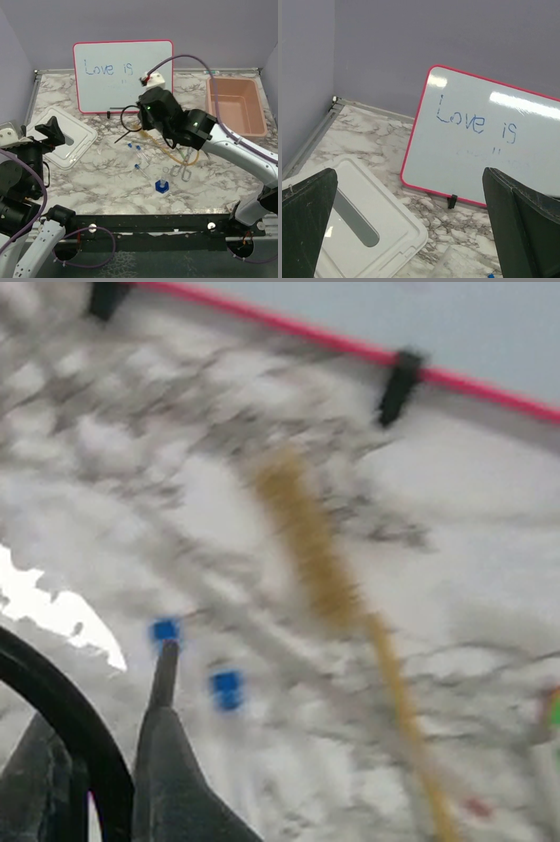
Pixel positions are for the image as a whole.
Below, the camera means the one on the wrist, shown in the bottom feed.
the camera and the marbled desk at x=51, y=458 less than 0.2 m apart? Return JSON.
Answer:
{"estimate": false}
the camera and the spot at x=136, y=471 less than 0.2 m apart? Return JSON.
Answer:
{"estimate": false}
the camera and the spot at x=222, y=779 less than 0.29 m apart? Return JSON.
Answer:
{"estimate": false}
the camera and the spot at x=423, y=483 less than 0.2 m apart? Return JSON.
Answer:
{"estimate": false}
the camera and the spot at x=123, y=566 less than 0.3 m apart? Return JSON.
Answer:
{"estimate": false}
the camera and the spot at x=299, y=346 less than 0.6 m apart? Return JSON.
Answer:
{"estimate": true}
